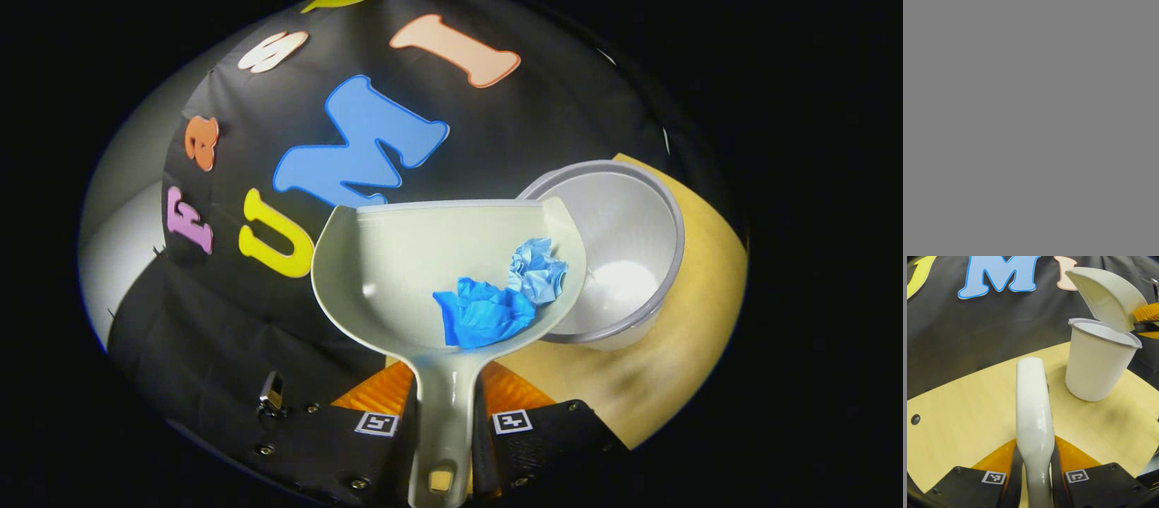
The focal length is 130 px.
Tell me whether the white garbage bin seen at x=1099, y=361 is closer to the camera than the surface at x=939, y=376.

Yes.

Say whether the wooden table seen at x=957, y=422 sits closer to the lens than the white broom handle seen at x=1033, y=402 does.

No.

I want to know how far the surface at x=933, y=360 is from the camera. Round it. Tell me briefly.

Roughly 0.40 m from the viewpoint.

